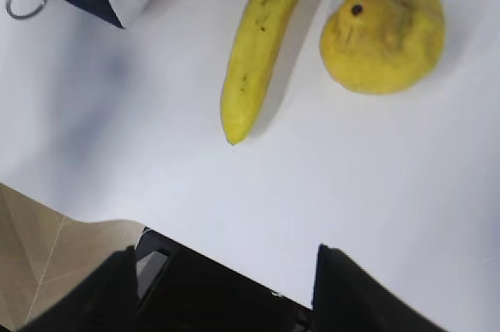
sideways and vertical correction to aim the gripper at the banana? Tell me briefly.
Correction is 2.3 cm right and 3.5 cm up.
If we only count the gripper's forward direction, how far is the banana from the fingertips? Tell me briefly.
About 19.5 cm along the axis.
